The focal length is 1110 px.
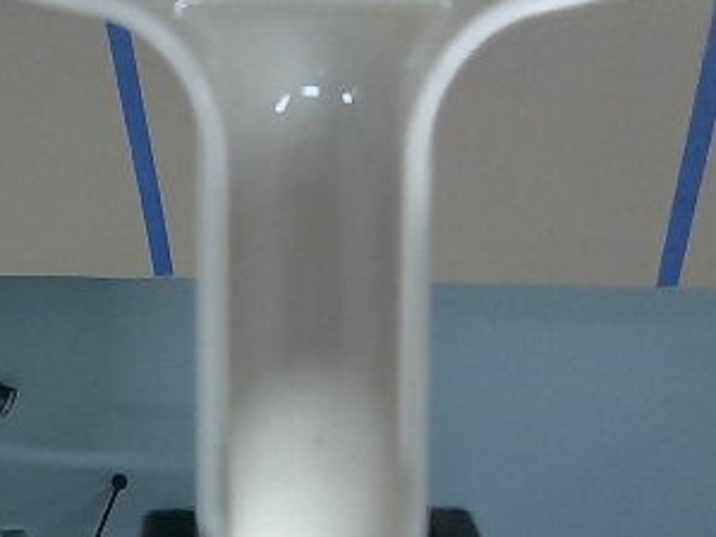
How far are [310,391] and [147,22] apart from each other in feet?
0.177

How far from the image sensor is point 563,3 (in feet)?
0.511

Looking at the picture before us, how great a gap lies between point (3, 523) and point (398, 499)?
138.2 cm

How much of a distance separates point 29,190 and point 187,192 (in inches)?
2.76

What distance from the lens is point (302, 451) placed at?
0.147m

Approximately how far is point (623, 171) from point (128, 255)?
0.214 metres

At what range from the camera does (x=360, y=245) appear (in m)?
0.149

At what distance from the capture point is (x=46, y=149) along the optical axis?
46.2 cm

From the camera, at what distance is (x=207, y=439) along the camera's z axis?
149mm

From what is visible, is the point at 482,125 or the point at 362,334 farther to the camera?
the point at 482,125

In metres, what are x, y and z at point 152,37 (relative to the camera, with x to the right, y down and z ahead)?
(-0.028, -0.031, 0.149)

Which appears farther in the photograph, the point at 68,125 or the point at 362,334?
the point at 68,125

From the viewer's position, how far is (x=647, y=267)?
49.6cm

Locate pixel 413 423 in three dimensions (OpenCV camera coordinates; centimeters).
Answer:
(0.7, 2.1, 15.0)

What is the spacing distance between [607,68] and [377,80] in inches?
12.21

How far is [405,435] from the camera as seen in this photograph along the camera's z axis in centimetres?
14.9

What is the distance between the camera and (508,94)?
0.448 metres

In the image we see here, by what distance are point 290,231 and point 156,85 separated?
310 mm

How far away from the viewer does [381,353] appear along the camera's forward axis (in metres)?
0.149

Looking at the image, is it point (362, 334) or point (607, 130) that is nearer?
point (362, 334)

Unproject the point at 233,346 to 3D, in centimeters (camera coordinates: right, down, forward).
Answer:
(-1.7, 1.0, 14.8)
